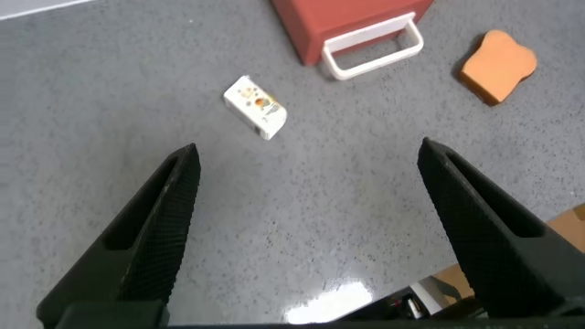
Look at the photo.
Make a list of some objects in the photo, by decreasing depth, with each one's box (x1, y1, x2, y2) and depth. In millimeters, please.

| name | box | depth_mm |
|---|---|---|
| orange bread slice toy | [460, 30, 537, 105] | 462 |
| white eraser | [224, 76, 287, 140] | 389 |

